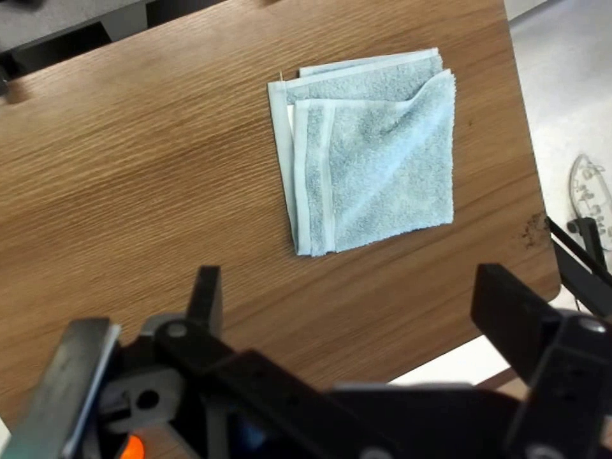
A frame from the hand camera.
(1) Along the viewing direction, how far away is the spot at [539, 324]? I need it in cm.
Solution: 12.5 cm
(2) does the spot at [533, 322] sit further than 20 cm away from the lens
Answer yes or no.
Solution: No
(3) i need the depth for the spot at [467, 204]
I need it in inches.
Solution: 20.7 in
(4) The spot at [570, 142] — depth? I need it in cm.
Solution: 130.9 cm
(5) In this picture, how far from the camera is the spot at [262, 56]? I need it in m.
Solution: 0.429 m
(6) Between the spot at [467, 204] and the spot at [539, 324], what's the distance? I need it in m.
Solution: 0.420 m
